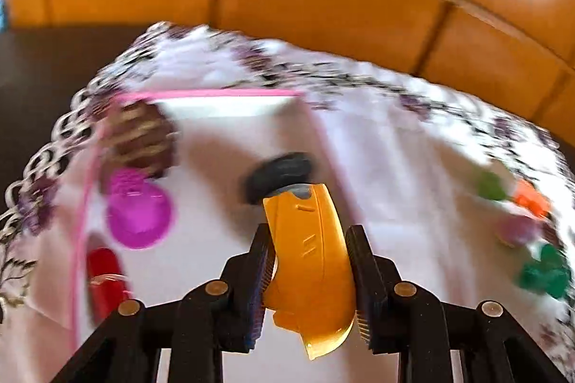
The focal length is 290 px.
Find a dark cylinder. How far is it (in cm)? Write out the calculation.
Location: (280, 175)
Endpoints: (243, 190), (311, 162)
Apparent size = sqrt((311 - 243)**2 + (190 - 162)**2) = 74 px
Real size ~ 4.8 cm
Depth = focal length * real size / apparent size = 290 * 4.8 / 74 = 18.8 cm
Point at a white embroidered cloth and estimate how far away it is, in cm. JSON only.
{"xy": [388, 155], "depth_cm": 30.8}
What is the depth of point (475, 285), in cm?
22.0
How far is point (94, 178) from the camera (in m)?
0.175
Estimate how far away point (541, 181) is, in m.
0.376
